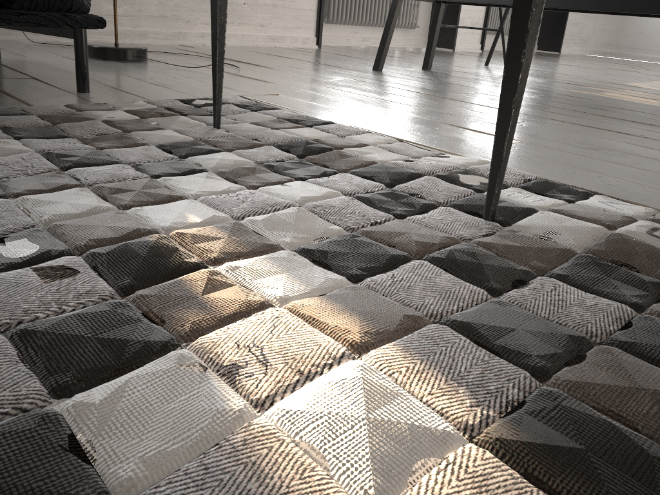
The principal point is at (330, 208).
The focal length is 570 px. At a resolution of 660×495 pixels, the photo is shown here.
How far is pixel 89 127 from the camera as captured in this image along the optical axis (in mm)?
1165

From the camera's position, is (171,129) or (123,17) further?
(123,17)

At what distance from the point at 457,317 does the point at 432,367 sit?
9cm

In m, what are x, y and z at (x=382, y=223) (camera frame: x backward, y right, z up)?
(-0.77, 0.07, -0.02)

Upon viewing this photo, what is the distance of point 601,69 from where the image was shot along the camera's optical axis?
479cm

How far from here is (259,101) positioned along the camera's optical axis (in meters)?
1.76

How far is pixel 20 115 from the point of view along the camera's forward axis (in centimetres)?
122

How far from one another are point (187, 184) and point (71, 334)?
17.0 inches

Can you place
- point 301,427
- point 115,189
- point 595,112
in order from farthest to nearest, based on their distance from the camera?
1. point 595,112
2. point 115,189
3. point 301,427

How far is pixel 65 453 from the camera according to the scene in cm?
35

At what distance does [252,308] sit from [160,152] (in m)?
0.61

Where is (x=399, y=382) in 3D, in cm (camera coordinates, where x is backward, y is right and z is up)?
(-43, 5, -13)

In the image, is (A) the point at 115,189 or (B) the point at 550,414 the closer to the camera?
(B) the point at 550,414

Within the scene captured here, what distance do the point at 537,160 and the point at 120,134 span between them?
0.90m

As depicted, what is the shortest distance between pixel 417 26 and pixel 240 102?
4.23 m

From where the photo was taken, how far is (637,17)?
7.20 metres

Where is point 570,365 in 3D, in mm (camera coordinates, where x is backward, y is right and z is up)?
(-478, 202, -131)

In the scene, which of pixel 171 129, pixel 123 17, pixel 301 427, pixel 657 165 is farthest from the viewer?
pixel 123 17

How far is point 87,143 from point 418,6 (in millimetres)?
4768

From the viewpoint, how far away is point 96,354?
0.44 metres

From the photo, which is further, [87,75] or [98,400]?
[87,75]

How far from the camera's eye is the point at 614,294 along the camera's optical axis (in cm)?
61

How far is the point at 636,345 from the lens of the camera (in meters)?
0.51
